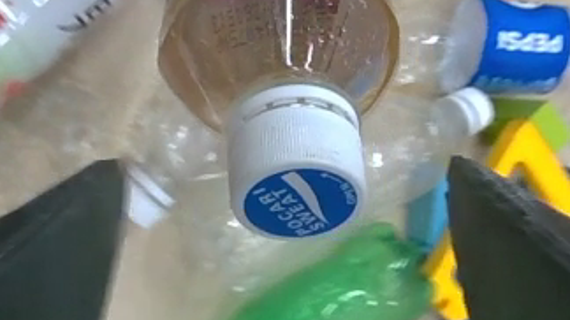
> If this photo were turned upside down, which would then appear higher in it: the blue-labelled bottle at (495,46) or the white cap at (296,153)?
the white cap
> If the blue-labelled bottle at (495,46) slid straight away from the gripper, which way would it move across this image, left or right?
right
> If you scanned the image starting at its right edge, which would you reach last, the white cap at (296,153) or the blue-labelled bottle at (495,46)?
the white cap
